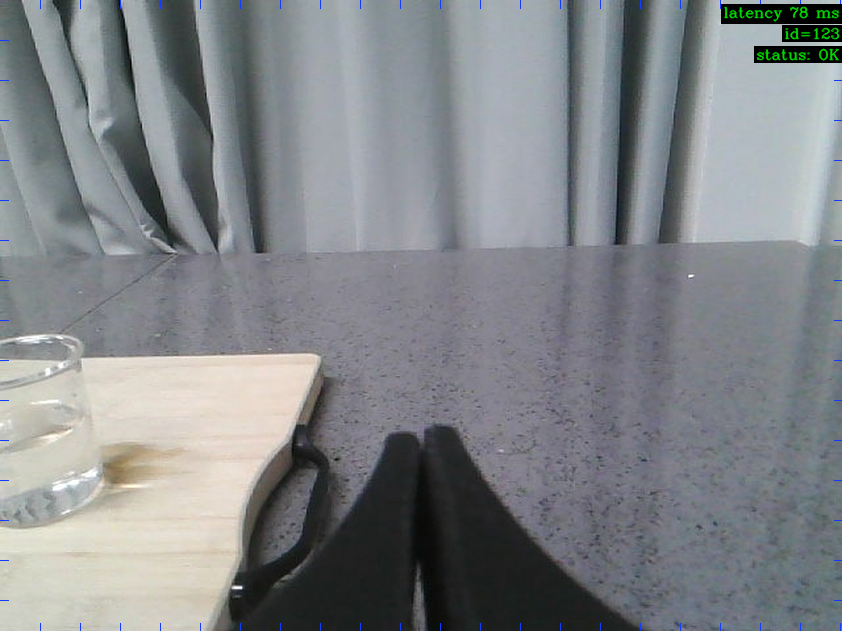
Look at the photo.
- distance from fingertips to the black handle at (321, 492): 7 inches
